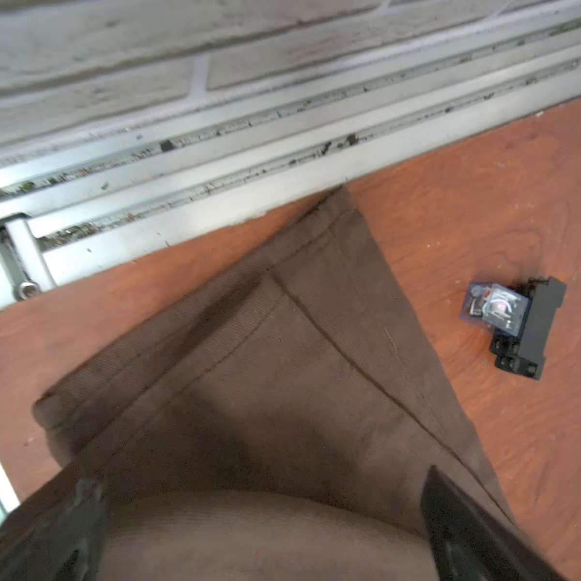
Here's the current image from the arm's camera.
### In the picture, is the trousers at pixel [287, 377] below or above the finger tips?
above

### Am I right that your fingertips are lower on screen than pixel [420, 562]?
nope

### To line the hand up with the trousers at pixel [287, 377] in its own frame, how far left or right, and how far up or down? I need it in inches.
right: 0.5 inches and down: 1.8 inches

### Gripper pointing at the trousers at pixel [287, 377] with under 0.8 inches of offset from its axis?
nope

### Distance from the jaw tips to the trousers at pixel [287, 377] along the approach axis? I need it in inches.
3.9 inches

